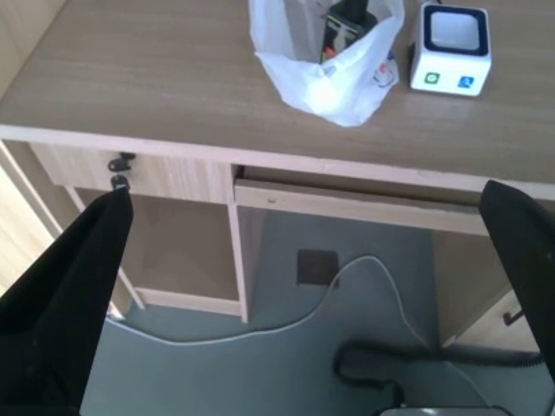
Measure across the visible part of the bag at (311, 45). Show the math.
Physical size ≈ 15.2 cm
Endpoints: (254, 45), (391, 45)
Size in pixels = 391 - 254 = 137 px
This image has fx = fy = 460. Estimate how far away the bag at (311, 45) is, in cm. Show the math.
Depth = focal length * physical size / size in pixels = 460 * 15.2 / 137 = 51.0 cm
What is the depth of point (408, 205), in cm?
60.4
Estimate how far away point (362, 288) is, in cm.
116.6
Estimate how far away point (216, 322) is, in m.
1.120
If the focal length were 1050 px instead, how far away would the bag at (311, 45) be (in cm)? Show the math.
Depth = focal length * physical size / size in pixels = 1050 * 15.2 / 137 = 116.5 cm
